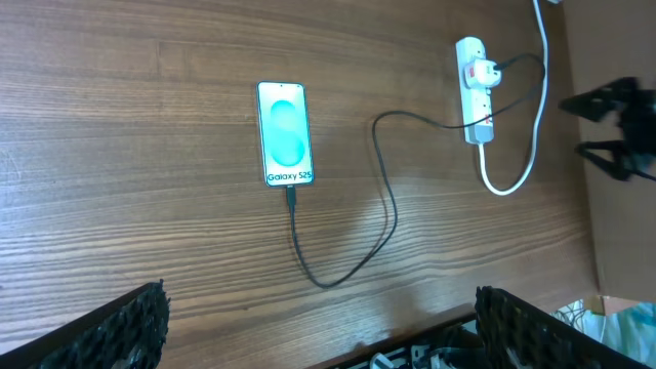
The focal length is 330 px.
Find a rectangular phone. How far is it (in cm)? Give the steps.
Pixel: (281, 96)
Edges: (280, 82), (290, 184)
Apparent span = √((290 − 280)² + (184 − 82)²) = 102 px
Physical span ≈ 14.4 cm
Depth = focal length × physical span / apparent span = 330 × 14.4 / 102 = 46.6 cm
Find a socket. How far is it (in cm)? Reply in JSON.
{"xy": [469, 49], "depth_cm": 63.6}
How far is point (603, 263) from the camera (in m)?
0.817
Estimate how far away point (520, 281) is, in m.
0.684
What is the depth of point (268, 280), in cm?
44.4
